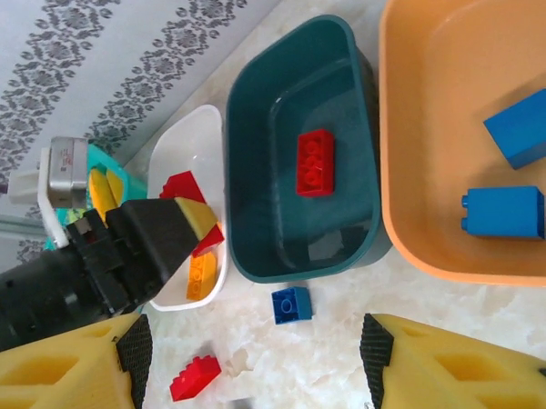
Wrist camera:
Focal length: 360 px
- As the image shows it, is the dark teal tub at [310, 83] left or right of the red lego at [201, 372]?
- right
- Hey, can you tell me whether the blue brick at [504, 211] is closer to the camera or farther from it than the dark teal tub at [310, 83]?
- closer
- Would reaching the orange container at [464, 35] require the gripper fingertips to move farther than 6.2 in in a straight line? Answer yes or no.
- yes
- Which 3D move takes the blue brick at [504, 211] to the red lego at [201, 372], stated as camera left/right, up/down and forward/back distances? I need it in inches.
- left by 8.7 in, down by 7.5 in, forward by 7.1 in
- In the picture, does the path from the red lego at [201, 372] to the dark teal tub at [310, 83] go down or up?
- up
